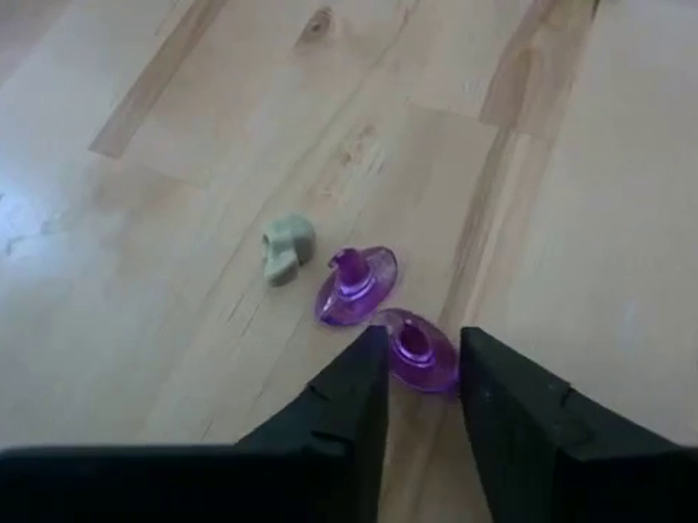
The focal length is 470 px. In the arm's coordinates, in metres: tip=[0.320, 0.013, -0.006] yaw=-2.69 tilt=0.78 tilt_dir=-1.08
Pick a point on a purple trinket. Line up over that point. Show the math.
Purple trinket: pixel (420, 350)
Where the gripper would land: (425, 348)
Error right in the picture ≈ -0.001 m
Error up in the picture ≈ 0.000 m
Picture right, in the arm's axes = (cos(yaw), sin(yaw)) = (cos(-2.69), sin(-2.69)) = (-0.900, -0.436)
Picture up, in the arm's axes = (-sin(yaw), cos(yaw)) = (0.436, -0.900)
Move = error right * picture right + error up * picture up = -0.001 * (-0.900, -0.436) + 0.000 * (0.436, -0.900) = (0.001, 0.000) m
Goal = tip + move = (0.320, 0.013) + (0.001, 0.000) = (0.321, 0.013) m
Distance to move = sqrt(0.001^2 + 0.000^2) = 0.001 m
Lined up to begin with (within 0.02 m)? 0.001 < 0.02, so yes
